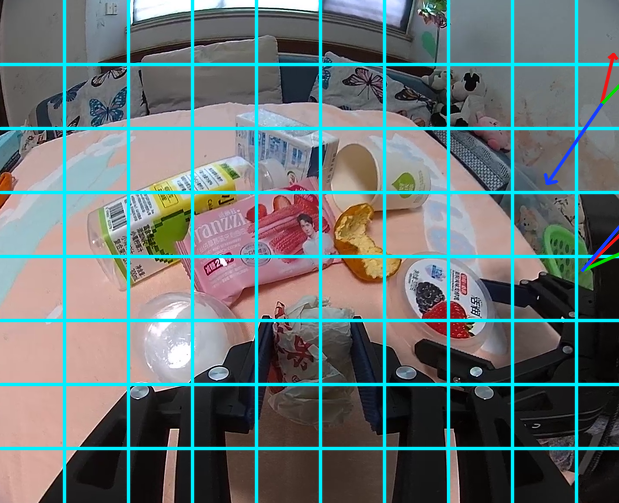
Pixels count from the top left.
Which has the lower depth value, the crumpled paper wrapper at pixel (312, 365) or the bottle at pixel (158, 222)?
the crumpled paper wrapper
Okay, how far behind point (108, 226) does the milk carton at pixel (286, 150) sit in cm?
approx. 9.4 cm
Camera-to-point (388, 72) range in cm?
approx. 108.4 cm
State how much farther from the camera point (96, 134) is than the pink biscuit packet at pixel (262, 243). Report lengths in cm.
approx. 18.4 cm
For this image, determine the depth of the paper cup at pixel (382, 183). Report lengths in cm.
approx. 20.7 cm
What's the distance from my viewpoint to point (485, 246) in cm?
approx. 25.8 cm
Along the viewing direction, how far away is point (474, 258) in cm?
approx. 24.0 cm
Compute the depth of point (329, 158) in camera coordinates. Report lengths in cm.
approx. 23.7 cm
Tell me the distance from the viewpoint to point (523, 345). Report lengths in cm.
approx. 17.1 cm
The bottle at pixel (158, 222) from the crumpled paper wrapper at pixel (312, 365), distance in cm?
approx. 13.1 cm
